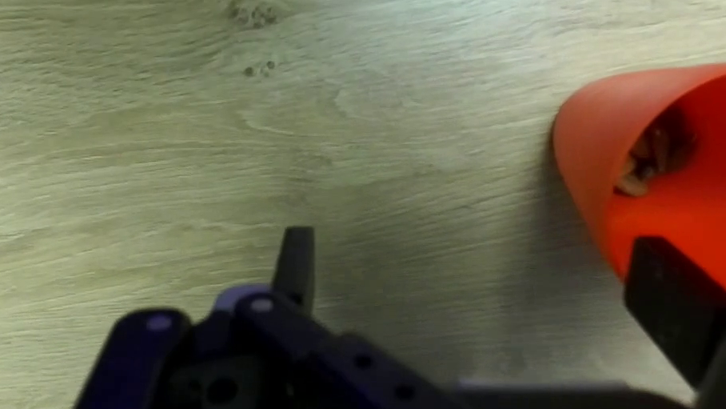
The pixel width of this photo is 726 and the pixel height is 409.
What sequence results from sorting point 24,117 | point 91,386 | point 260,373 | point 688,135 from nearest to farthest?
point 91,386 → point 260,373 → point 688,135 → point 24,117

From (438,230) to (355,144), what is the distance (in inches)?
2.56

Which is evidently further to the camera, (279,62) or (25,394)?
(25,394)

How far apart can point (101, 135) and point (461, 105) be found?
194 mm

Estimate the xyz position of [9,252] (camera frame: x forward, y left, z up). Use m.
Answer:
(0.340, 0.208, -0.028)

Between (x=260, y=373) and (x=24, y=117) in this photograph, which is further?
(x=24, y=117)

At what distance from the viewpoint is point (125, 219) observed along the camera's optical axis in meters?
0.329

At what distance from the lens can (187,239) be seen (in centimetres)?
33.0

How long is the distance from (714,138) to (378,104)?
0.153 meters

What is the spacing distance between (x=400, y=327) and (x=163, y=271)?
0.140 metres

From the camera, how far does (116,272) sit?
1.113 ft

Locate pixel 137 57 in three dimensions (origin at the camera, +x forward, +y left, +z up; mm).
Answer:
(303, 118, 77)

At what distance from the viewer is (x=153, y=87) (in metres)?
0.307

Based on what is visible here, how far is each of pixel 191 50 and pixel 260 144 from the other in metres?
0.059

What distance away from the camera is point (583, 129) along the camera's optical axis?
23.7 centimetres

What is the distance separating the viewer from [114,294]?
0.343 metres

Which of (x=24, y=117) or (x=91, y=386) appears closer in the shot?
(x=91, y=386)

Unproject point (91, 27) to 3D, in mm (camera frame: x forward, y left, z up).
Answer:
(300, 141, 92)

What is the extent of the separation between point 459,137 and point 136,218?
184mm

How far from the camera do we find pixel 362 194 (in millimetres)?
316

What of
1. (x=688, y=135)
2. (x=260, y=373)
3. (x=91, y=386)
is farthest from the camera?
(x=688, y=135)

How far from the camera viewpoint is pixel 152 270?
33.7 centimetres

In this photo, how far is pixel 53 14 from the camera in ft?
0.983
